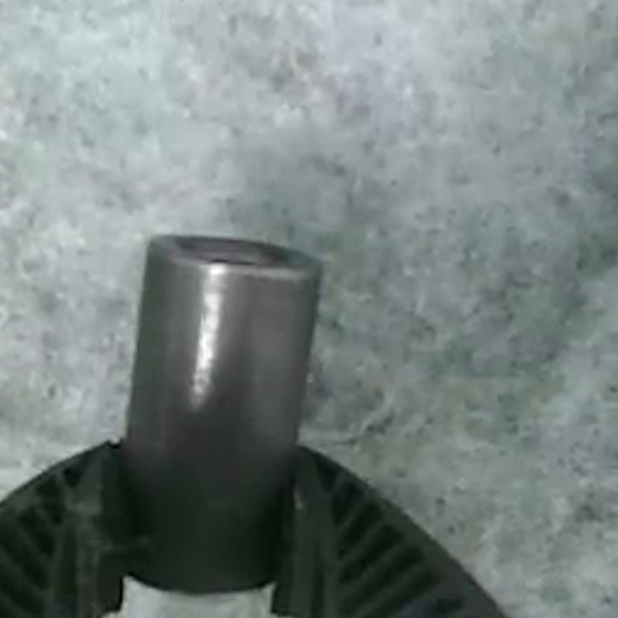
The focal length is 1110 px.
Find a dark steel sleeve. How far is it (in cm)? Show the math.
Location: (214, 378)
Opposite edges: (129, 404), (299, 426)
Span in the image = √((299 - 129)² + (426 - 404)²) = 171 px
True span ≈ 1.8 cm
Distance = focal length · true span / span in the image = 1110 · 1.8 / 171 = 11.7 cm
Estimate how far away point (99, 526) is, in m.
0.113
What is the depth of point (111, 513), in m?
0.117
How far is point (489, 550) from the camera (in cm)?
13.8
